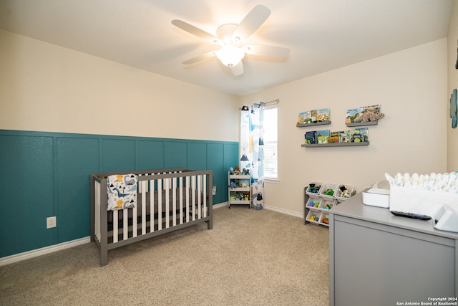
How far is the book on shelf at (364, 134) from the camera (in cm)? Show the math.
Endpoints: (363, 127), (364, 142)
Actual size ≈ 18.8 cm
Size in pixels = √((364 - 363)² + (142 - 127)²) = 15 px
Focal length ≈ 190 px
Distance = focal length × actual size / size in pixels = 190 × 18.8 / 15 = 238.1 cm
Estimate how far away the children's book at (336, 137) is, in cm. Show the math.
Endpoints: (328, 142), (343, 132)
Actual size ≈ 27.1 cm
Size in pixels = √((343 - 328)² + (142 - 132)²) = 18 px
Distance = focal length × actual size / size in pixels = 190 × 27.1 / 18 = 286.1 cm
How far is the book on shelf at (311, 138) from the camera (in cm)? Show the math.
Endpoints: (311, 130), (311, 144)
Actual size ≈ 21.3 cm
Size in pixels = 144 - 130 = 14 px
Distance = focal length × actual size / size in pixels = 190 × 21.3 / 14 = 289.1 cm
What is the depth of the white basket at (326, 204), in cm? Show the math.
Endpoints: (319, 204), (334, 204)
Actual size ≈ 22.0 cm
Size in pixels = 334 - 319 = 15 px
Distance = focal length × actual size / size in pixels = 190 × 22.0 / 15 = 278.7 cm
